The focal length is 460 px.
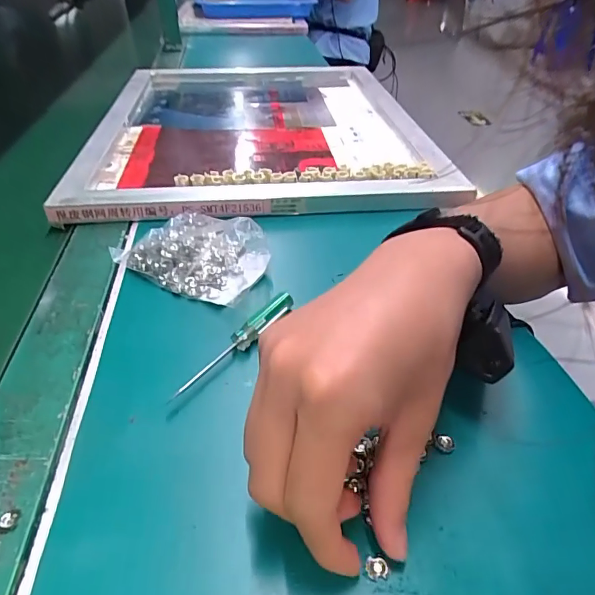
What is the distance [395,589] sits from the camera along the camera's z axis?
0.656 feet

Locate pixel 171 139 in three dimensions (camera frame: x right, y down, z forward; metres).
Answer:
(-0.163, -0.204, 0.590)

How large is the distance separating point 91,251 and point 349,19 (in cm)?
136.2

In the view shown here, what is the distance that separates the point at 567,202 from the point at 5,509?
1.277 feet

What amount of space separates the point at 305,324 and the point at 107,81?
81.8 centimetres

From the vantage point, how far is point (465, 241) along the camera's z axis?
242 mm

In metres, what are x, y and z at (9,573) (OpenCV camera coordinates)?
(-0.127, 0.121, 0.201)

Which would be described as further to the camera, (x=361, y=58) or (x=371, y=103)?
(x=361, y=58)

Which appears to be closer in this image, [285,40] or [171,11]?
[171,11]

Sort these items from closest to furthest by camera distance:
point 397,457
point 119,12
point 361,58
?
point 397,457, point 361,58, point 119,12

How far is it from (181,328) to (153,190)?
0.174 metres

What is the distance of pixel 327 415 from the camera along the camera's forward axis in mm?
169

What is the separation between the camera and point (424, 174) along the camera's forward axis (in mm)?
472

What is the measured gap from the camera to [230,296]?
34.9 cm

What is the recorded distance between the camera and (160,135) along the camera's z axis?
57.9 centimetres

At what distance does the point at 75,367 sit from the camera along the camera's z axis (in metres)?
0.293

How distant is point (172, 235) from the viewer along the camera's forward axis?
1.280 feet

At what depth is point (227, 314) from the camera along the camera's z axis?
0.333 metres

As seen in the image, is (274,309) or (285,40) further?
(285,40)

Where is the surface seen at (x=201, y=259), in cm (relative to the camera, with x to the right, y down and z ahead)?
(-8.0, -3.2, 37.7)

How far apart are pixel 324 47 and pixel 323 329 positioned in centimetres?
150.0

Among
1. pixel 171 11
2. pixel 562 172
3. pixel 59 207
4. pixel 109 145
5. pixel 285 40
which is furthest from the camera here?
pixel 285 40

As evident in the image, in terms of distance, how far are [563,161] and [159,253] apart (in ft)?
1.025
